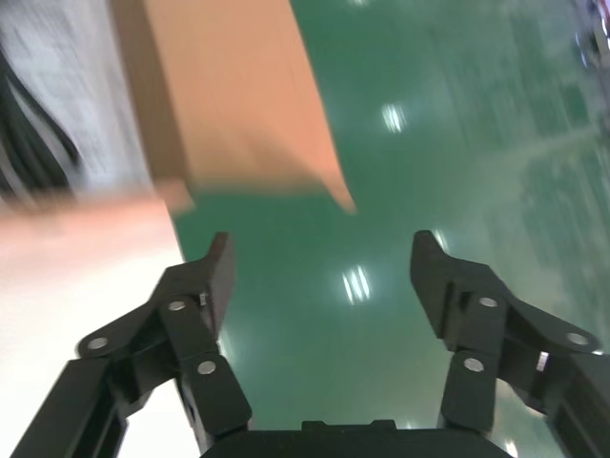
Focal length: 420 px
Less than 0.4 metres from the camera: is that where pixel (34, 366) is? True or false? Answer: true
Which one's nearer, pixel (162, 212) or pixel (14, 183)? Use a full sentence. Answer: Of pixel (14, 183) and pixel (162, 212), the one nearer the lens is pixel (14, 183).
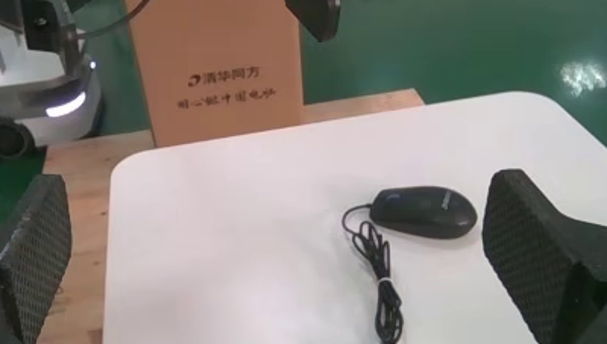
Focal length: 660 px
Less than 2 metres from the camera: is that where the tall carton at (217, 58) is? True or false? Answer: true
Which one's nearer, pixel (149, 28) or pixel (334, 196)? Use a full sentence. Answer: Of pixel (334, 196) and pixel (149, 28), the one nearer the lens is pixel (334, 196).
